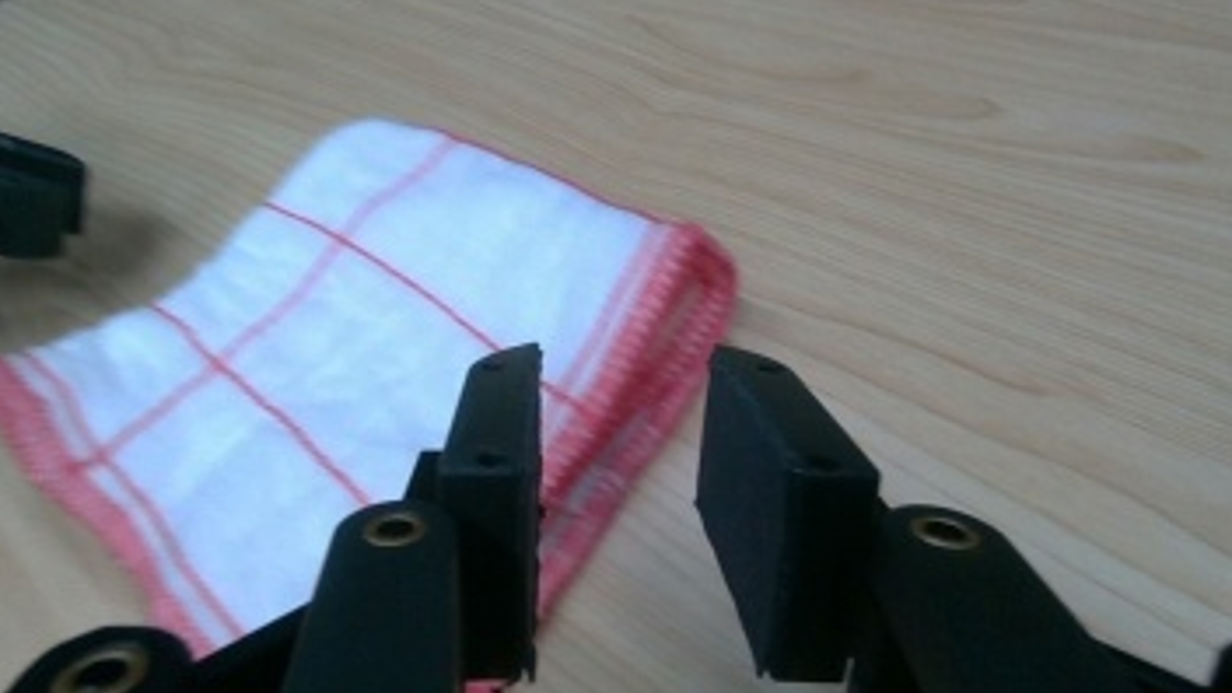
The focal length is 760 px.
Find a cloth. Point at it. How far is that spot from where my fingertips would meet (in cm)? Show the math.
Where the fingertips would meet: pixel (607, 436), depth ~ 11.2 cm
Cloth: pixel (232, 414), depth ~ 19.2 cm
Forward = object depth - fingertip depth = 19.2 - 11.2 = 8.0 cm
Right of the fingertips ~ -8.8 cm
Down from the fingertips ~ 0.1 cm
Distance = sqrt(forward**2 + right**2 + down**2) = sqrt(8.0**2 + (-8.8)**2 + 0.1**2) = 11.9 cm
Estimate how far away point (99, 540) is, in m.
0.189
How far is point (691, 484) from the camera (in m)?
0.167
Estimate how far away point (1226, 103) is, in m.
0.207
